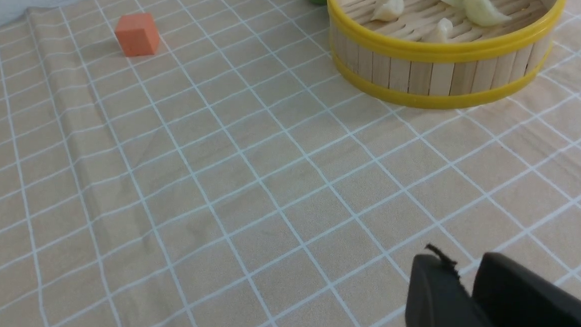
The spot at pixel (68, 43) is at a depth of 57.5 cm.
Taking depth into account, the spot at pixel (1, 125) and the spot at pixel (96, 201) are 18.1 cm apart.
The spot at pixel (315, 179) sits 38.6 cm from the camera.
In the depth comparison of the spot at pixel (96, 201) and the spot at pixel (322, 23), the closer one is the spot at pixel (96, 201).
